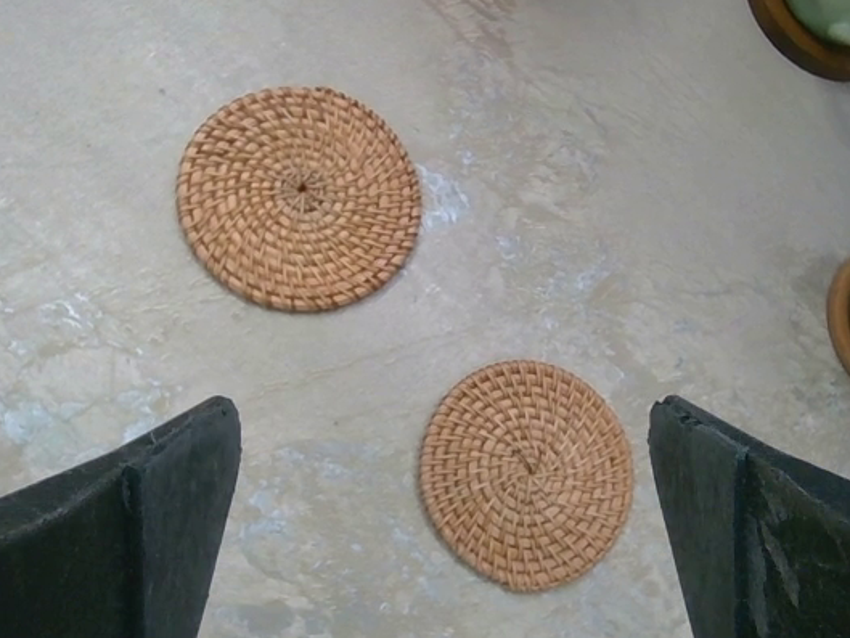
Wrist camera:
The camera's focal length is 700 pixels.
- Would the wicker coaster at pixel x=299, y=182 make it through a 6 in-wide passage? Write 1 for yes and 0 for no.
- 1
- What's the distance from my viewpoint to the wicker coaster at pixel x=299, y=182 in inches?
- around 12 in
